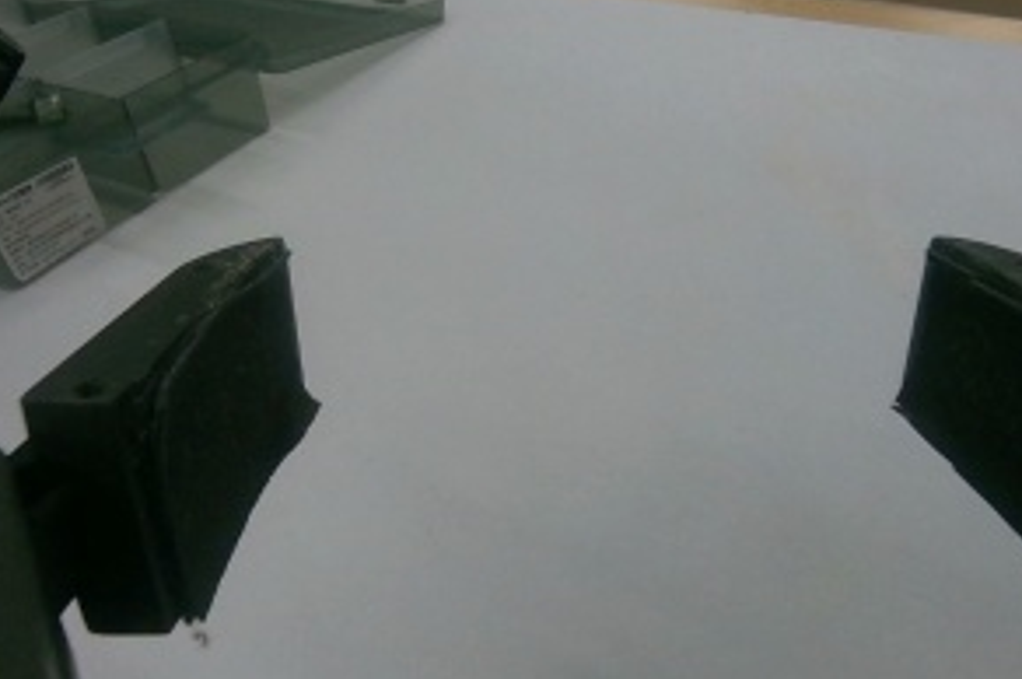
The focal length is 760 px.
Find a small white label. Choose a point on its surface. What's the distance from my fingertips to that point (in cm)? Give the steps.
Where the fingertips would meet: pixel (608, 338), depth ≈ 11.2 cm
Small white label: pixel (40, 218), depth ≈ 24.5 cm
Forward = object depth - fingertip depth = 24.5 - 11.2 = 13.3 cm
Right of the fingertips ≈ -17.3 cm
Down from the fingertips ≈ -3.1 cm
Total distance = sqrt(forward^2 + right^2 + down^2) = sqrt(13.3^2 + (-17.3)^2 + (-3.1)^2) = 22.0 cm
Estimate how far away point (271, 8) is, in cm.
43.6
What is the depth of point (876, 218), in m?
0.261
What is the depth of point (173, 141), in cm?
28.4
